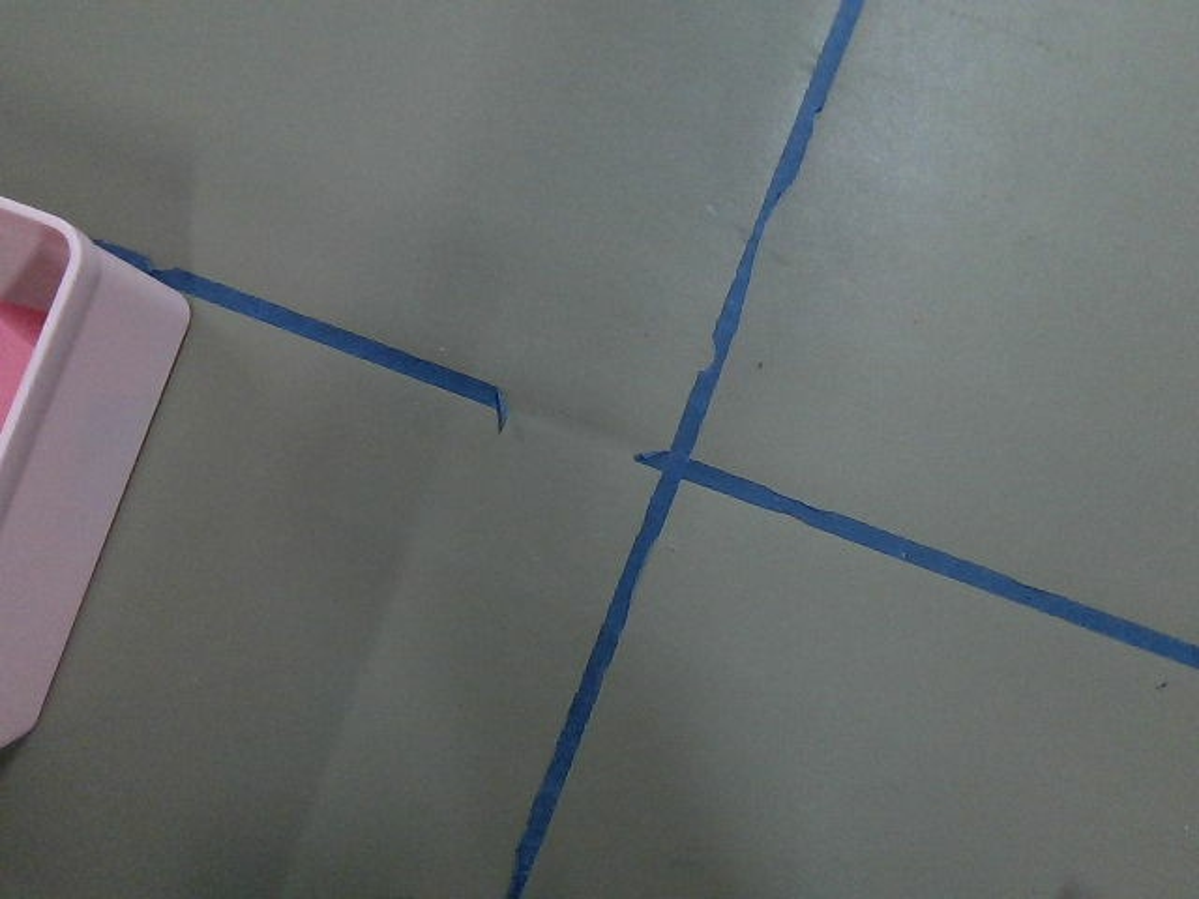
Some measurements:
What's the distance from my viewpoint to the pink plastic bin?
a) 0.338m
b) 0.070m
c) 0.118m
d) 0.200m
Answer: a
